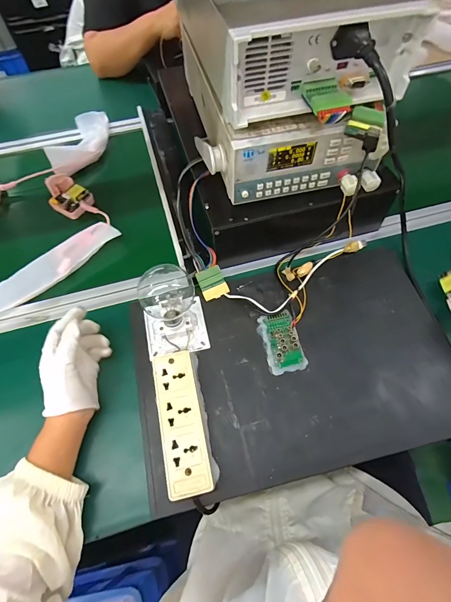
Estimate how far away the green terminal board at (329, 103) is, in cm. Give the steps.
Edge pixels: (306, 82), (338, 122)
Actual size: about 5.7 cm
Size in the image = sqrt((338 - 306)^2 + (122 - 82)^2) = 51 px
Focal length: about 320 px
Distance from the camera = focal length * actual size / size in the image = 320 * 5.7 / 51 = 35.8 cm
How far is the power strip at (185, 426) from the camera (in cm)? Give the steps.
Edge pixels: (176, 352), (194, 497)
Actual size: about 18.4 cm
Size in the image = sqrt((194 - 176)^2 + (497 - 352)^2) = 146 px
Distance from the camera = focal length * actual size / size in the image = 320 * 18.4 / 146 = 40.3 cm
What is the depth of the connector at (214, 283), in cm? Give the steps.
Edge pixels: (206, 268), (219, 298)
Actual size: about 5.0 cm
Size in the image = sqrt((219 - 206)^2 + (298 - 268)^2) = 33 px
Distance from the camera = focal length * actual size / size in the image = 320 * 5.0 / 33 = 48.5 cm
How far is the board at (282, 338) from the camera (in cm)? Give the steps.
Edge pixels: (273, 316), (291, 372)
Actual size: about 8.5 cm
Size in the image = sqrt((291 - 273)^2 + (372 - 316)^2) = 59 px
Distance from the camera = focal length * actual size / size in the image = 320 * 8.5 / 59 = 46.1 cm
